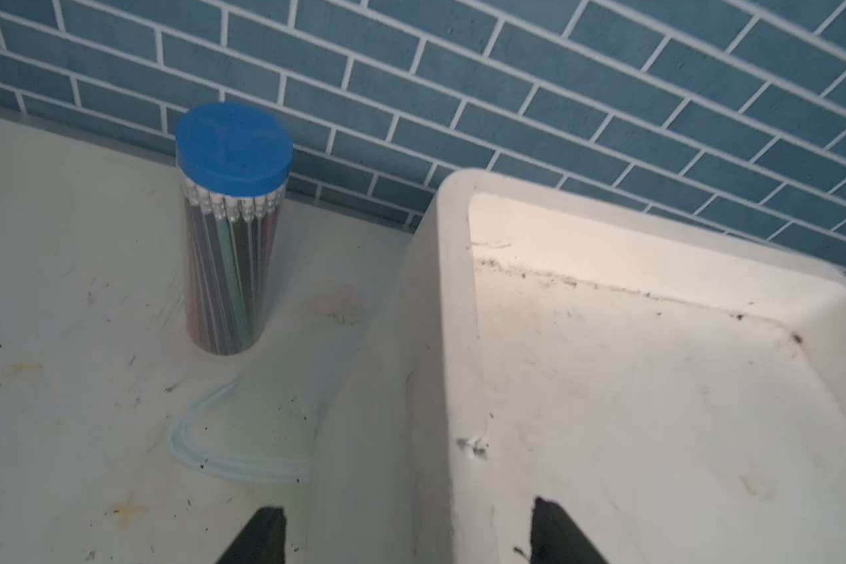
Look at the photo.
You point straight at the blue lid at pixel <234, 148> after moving 10 centimetres left and 2 centimetres up.
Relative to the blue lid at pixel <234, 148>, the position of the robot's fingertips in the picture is lower.
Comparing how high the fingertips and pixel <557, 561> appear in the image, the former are higher.
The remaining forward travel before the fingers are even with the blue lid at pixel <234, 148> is 20 centimetres.
